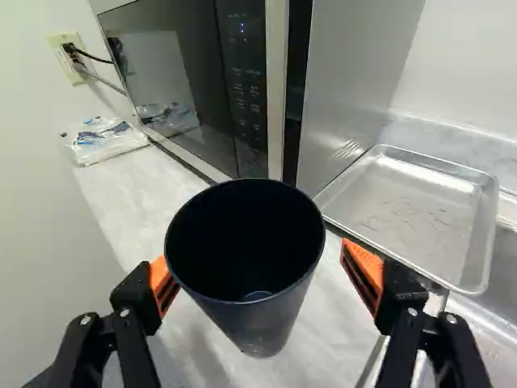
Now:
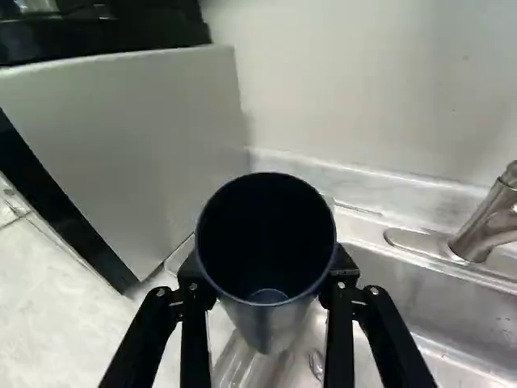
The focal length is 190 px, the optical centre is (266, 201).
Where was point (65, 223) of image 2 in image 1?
[293, 119]
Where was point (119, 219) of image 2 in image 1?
[315, 136]
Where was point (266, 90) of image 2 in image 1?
[441, 37]
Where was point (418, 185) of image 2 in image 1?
out of view
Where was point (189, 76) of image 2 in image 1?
out of view
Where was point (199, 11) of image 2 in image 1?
out of view
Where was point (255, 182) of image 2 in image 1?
moved
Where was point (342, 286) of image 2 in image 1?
on the gripper
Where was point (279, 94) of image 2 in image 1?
[458, 41]
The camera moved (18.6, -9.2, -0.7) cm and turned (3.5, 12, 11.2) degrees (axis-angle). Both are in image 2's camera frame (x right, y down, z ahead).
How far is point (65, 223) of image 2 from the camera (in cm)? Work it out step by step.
Same point in image 1: (293, 119)
Lens distortion: too large to triangulate
Depth by eye: about 19.7 cm
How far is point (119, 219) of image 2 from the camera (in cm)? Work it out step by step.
Same point in image 1: (315, 136)
Lens distortion: small
Corrected for the turn = (315, 136) rotated by (-3.5, -12, -11.2) degrees = (262, 146)
Parallax in x = 262 - 119 = 143 px
Pixels from centre = 262 - 266 = -4 px
Depth = (focal length * move right - pixels from centre * move ahead) / parallax = (190 * 18.6 - (-4) * (-0.7)) / 143 = (3534 - 2.8) / 143 = 3531.2 / 143 = 24.7 cm
